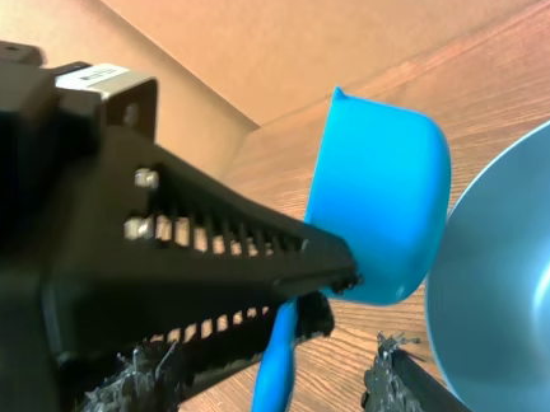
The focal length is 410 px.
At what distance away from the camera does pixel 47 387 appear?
0.079 meters

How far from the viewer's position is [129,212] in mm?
93

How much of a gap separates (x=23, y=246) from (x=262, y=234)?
6.2cm

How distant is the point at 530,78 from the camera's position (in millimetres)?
372

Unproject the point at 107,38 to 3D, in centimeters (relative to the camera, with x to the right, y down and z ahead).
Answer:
(-31.9, -31.9, 79.1)

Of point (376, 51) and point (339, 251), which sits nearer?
point (339, 251)

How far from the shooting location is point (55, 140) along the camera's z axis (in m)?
0.096

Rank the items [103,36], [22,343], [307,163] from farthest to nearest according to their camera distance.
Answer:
[103,36]
[307,163]
[22,343]

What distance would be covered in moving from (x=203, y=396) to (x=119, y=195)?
504mm

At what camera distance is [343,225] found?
0.129m

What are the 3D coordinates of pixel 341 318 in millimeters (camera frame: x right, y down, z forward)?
(66, 111, 403)

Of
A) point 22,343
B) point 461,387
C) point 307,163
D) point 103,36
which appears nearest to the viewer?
point 22,343

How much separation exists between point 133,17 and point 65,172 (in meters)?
0.748

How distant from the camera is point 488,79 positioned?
16.36 inches

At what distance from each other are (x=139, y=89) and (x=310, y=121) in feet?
1.899

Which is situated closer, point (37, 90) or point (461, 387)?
point (37, 90)

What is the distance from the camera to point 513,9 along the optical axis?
0.436 metres

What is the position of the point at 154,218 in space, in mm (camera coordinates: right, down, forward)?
(-30, 3, 105)

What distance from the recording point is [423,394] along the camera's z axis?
0.067m

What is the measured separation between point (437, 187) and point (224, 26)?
23.88 inches

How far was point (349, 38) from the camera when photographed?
1.875 feet

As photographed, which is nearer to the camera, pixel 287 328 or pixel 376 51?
pixel 287 328

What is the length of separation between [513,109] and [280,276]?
355 mm
